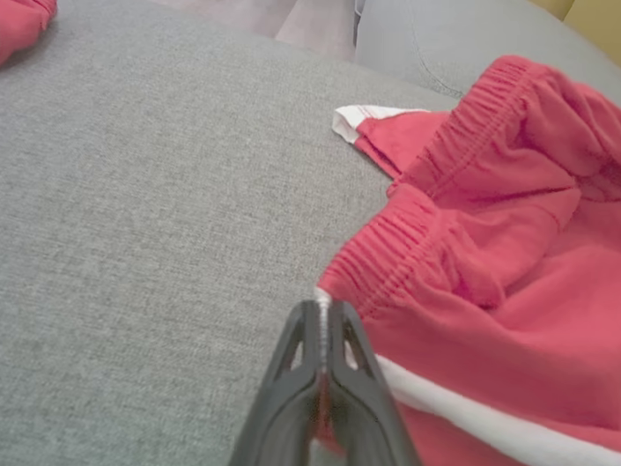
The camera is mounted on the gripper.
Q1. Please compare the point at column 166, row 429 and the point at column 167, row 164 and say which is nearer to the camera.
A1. the point at column 166, row 429

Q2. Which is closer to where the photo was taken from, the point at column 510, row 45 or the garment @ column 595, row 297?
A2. the garment @ column 595, row 297

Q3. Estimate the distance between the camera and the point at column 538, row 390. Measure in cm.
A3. 12 cm

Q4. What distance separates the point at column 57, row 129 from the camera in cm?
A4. 19 cm

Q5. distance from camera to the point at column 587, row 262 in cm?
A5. 18 cm

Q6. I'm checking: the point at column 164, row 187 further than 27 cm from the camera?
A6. no

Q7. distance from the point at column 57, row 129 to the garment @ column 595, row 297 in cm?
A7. 23 cm

